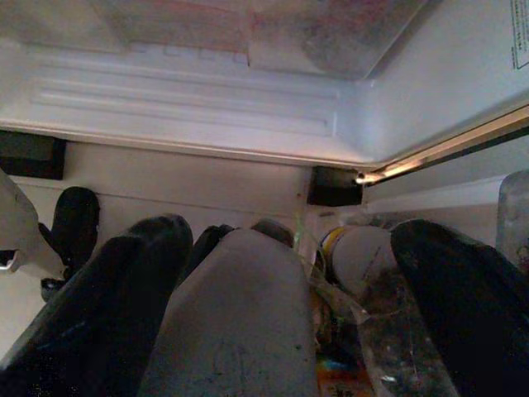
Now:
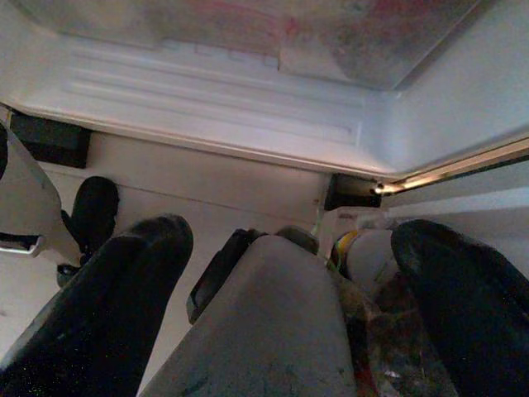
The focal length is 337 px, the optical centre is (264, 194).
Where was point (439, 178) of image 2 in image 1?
[418, 164]
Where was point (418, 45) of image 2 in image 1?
[384, 32]
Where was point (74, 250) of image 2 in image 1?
[56, 263]
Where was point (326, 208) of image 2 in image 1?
[308, 202]
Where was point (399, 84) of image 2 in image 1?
[371, 73]
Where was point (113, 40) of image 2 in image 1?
[79, 46]
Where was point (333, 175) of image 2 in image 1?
[313, 168]
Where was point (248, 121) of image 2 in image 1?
[223, 121]
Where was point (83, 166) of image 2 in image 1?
[60, 177]
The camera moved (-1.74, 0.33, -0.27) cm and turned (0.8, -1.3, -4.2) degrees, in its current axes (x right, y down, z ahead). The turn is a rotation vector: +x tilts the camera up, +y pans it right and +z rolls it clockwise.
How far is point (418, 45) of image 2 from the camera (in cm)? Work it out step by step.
Same point in image 1: (384, 32)
Lens distortion: small
With the camera's turn undone = (384, 32) rotated by (-0.8, 1.3, 4.2) degrees = (403, 46)
Disparity in x = 403 − 418 = -15 px
Pixels from centre = 403 − 264 = 139 px
Depth = (focal length × move right − pixels from centre × move ahead) / disparity = (337 × (-1.74) − 139 × (-0.27)) / (-15) = (-586.38 − (-37.53)) / (-15) = -548.85 / (-15) = 36.6 cm
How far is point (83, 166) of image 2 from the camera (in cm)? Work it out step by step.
Same point in image 1: (60, 177)
Lens distortion: small
With the camera's turn undone = (60, 177) rotated by (-0.8, 1.3, 4.2) degrees = (72, 168)
Disparity in x = 72 − 83 = -11 px
Pixels from centre = 72 − 264 = -192 px
Depth = (focal length × move right − pixels from centre × move ahead) / disparity = (337 × (-1.74) − (-192) × (-0.27)) / (-11) = (-586.38 − 51.84) / (-11) = -638.22 / (-11) = 58.0 cm
